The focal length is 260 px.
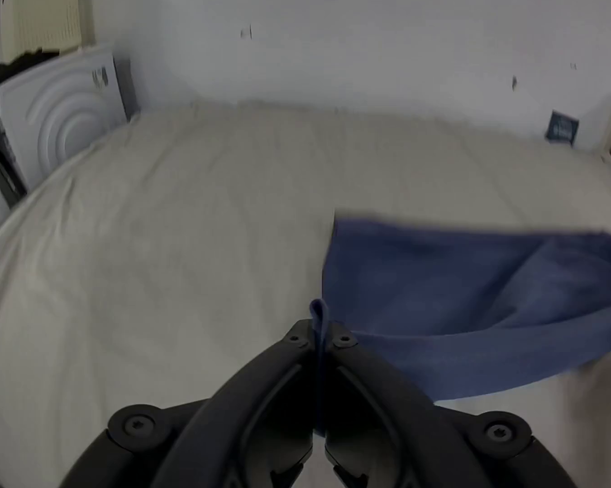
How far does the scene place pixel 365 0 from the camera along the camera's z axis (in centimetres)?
53.7

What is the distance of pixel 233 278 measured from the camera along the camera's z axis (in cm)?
26.9

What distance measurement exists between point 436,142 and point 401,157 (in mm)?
152

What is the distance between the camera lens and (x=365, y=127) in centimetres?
57.7

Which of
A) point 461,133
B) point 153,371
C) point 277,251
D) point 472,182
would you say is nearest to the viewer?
point 153,371

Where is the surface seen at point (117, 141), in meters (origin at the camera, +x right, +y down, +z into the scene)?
(-0.555, -0.275, 0.585)

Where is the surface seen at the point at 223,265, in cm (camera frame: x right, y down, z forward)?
(-9.2, 2.5, 28.2)

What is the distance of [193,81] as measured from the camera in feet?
2.78

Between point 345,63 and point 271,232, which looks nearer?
point 271,232

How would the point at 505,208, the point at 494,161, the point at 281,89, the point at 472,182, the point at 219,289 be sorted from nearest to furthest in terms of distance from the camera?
1. the point at 219,289
2. the point at 505,208
3. the point at 472,182
4. the point at 494,161
5. the point at 281,89

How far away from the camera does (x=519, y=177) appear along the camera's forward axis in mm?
406

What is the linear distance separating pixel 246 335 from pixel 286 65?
0.88 m

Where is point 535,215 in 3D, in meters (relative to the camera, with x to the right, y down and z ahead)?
(0.388, -0.034, 0.320)

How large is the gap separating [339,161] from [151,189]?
0.34 metres

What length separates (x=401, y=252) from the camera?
0.909 ft

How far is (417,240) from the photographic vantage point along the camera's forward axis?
0.29 m

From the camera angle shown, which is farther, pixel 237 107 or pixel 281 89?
pixel 281 89

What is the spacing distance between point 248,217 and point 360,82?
703 millimetres

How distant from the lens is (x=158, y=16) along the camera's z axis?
0.65m

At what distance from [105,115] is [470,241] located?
1257 mm

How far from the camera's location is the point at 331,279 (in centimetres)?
26.0

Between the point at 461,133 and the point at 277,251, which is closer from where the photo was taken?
the point at 277,251

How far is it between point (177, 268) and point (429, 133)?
624 millimetres
